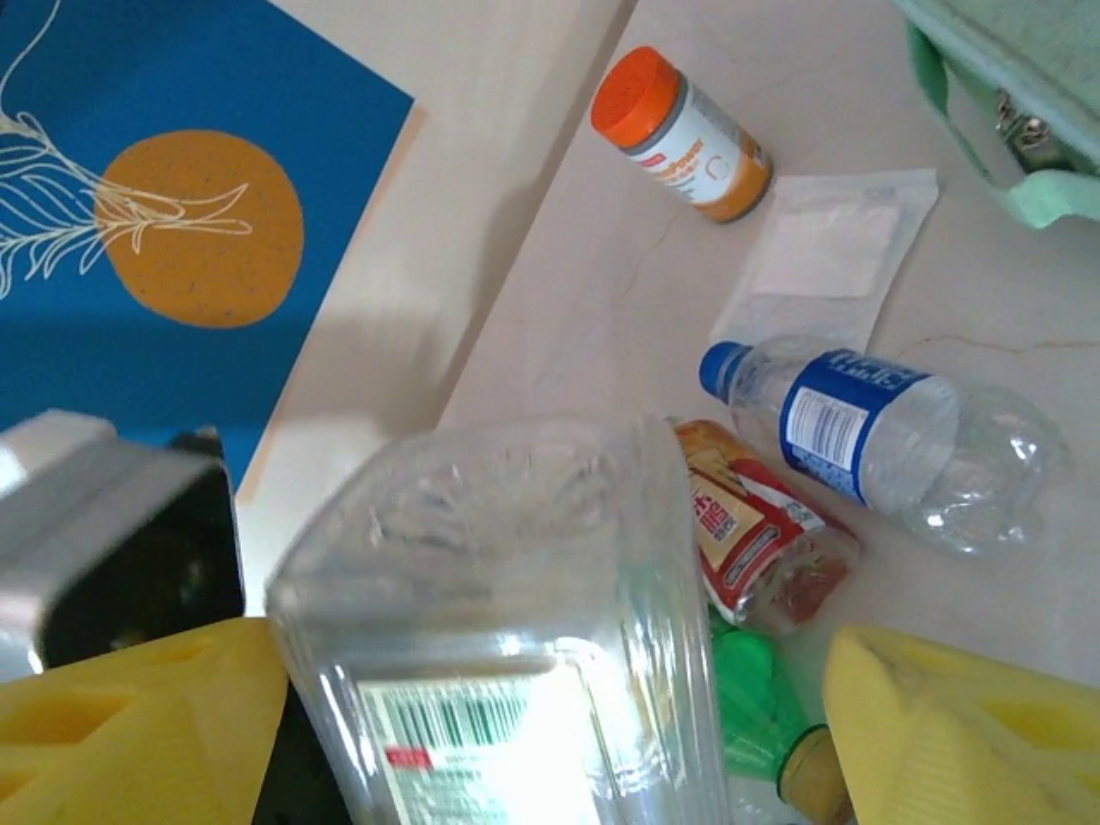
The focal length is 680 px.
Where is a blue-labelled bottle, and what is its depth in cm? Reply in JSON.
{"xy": [949, 456], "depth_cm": 22.5}
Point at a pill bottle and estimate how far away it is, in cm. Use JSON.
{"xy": [650, 110], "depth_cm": 35.7}
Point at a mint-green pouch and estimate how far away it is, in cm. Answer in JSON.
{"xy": [1033, 50], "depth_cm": 21.6}
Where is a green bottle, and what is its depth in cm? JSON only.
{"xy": [769, 738], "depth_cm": 25.3}
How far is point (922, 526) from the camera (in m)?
0.238
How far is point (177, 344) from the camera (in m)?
0.565
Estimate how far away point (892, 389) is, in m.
0.248
